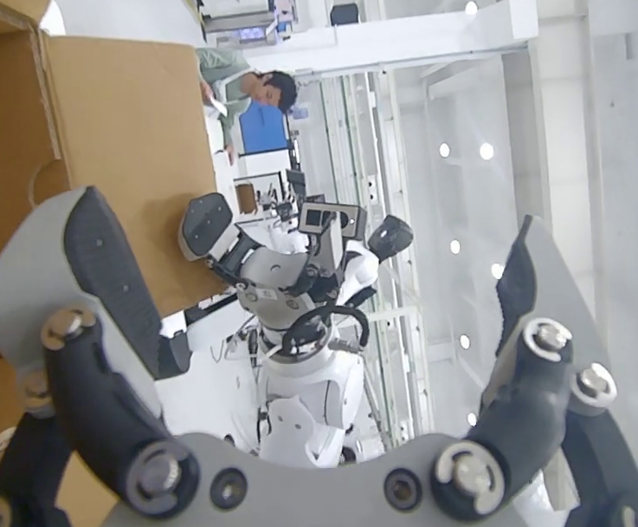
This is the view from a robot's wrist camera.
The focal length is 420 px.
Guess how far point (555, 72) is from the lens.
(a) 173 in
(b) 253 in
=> b
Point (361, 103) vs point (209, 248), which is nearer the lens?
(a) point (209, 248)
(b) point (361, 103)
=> a
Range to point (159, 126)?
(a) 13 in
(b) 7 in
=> a
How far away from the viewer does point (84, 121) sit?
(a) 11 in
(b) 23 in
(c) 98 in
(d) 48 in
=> a
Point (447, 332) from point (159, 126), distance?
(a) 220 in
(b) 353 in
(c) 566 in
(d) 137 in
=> b
